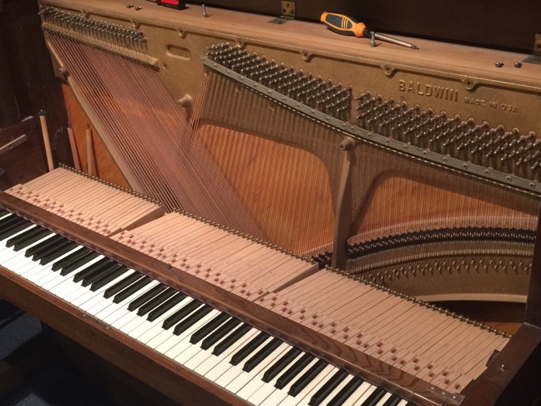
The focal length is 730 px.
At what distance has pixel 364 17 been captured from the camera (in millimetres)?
1695

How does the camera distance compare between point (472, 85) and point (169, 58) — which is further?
point (169, 58)

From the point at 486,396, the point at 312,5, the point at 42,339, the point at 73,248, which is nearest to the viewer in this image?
the point at 486,396

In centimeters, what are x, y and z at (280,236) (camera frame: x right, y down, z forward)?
(3, 9, 199)

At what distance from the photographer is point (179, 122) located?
2032 mm

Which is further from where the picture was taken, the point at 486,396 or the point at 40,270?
the point at 40,270

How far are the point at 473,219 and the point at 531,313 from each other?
29cm

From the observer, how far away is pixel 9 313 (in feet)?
11.1

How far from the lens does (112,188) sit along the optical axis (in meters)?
2.34

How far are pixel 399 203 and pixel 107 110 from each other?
3.30 feet

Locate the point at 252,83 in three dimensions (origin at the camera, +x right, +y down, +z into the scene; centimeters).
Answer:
(-4, -29, 179)

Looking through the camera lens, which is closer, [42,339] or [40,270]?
[40,270]

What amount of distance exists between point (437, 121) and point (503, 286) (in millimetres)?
424

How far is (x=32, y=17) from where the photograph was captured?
7.48ft

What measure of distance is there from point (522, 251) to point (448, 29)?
50cm

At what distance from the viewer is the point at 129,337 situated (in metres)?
1.76

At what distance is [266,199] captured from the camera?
77.1 inches

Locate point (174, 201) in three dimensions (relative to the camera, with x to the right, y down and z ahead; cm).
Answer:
(-29, 0, 219)

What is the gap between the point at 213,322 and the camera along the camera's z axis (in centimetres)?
176

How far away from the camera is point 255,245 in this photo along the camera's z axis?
198 cm

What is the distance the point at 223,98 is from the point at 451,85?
645mm

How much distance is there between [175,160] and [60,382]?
134 centimetres

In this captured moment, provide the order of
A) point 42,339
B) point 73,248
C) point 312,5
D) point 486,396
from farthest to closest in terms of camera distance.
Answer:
point 42,339
point 73,248
point 312,5
point 486,396
